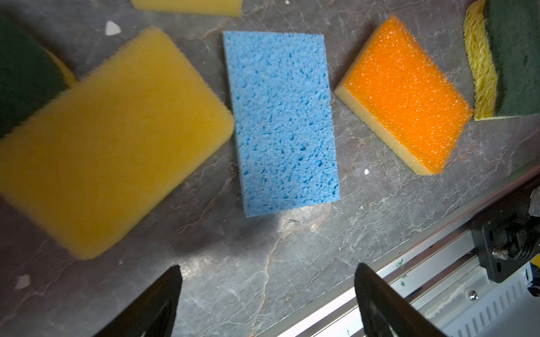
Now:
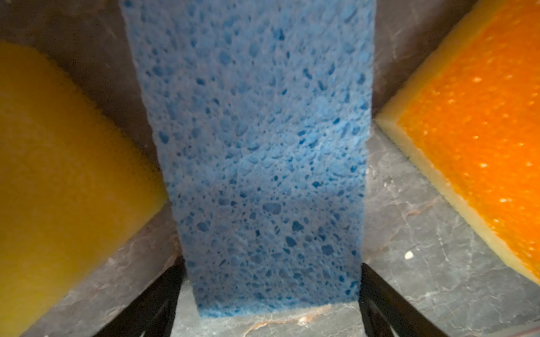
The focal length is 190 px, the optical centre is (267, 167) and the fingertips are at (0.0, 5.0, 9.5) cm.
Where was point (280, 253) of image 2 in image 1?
[295, 165]
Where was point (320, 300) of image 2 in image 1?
[319, 199]
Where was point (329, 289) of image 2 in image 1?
[323, 190]
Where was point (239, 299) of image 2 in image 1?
[272, 198]
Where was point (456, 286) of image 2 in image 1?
[396, 192]
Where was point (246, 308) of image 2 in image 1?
[277, 206]
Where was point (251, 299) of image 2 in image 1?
[280, 198]
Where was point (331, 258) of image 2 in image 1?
[321, 168]
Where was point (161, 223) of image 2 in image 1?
[224, 154]
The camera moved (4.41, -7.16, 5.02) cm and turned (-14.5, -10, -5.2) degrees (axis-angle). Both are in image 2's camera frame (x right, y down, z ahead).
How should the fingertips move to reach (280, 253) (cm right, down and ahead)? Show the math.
Match in image 1: (295, 165)
Lens distortion: small
With the camera's turn undone = (295, 165) rotated by (14.5, 10, 5.2) degrees = (334, 119)
Disparity in y = 119 - 253 = -134 px
Pixels from centre = 119 - 167 = -48 px
Depth = (focal length * move down - pixels from centre * move ahead) / disparity = (190 * (-7.16) - (-48) * 5.02) / (-134) = (-1360.4 - (-240.96)) / (-134) = -1119.44 / (-134) = 8.4 cm
Right of the camera ~ 0.6 cm
Down from the camera ~ 3.6 cm
From the fingertips = (right, down, depth) - fingertips = (0.6, 3.6, 8.4) - (0.0, 5.0, 9.5) = (0.6, -1.4, -1.1) cm
Between the fingers? no
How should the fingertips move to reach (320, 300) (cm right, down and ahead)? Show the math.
Match in image 1: (319, 199)
Lens distortion: small
With the camera's turn undone = (319, 199) rotated by (14.5, 10, 5.2) degrees = (355, 157)
Disparity in y = 157 - 300 = -143 px
Pixels from centre = 157 - 167 = -10 px
Depth = (focal length * move down - pixels from centre * move ahead) / disparity = (190 * (-7.16) - (-10) * 5.02) / (-143) = (-1360.4 - (-50.2)) / (-143) = -1310.2 / (-143) = 9.2 cm
Right of the camera ~ 2.6 cm
Down from the camera ~ 6.0 cm
From the fingertips = (right, down, depth) - fingertips = (2.6, 6.0, 9.2) - (0.0, 5.0, 9.5) = (2.6, 1.0, -0.3) cm
Between the fingers? maybe
